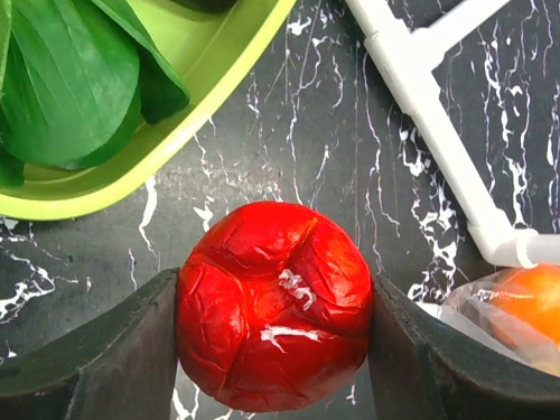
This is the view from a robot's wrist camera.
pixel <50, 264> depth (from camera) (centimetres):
28.4
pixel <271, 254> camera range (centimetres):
12.5
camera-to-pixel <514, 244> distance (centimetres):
40.3
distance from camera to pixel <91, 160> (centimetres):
23.6
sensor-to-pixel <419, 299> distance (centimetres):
41.2
